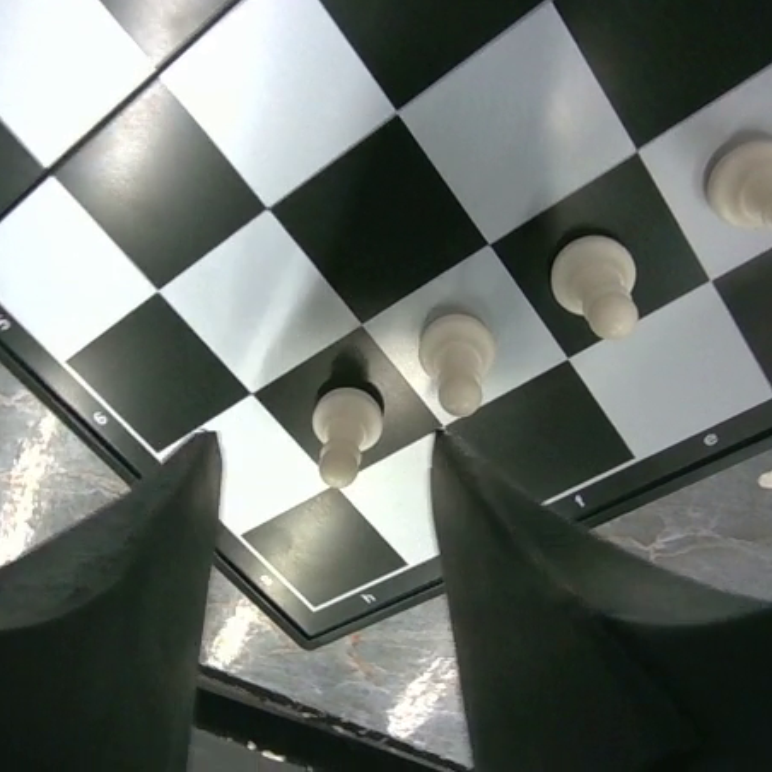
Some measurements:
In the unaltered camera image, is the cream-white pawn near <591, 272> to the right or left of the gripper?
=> Right
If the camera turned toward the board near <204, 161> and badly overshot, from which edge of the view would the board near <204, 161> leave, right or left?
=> Right
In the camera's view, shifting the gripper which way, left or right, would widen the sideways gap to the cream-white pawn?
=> Left
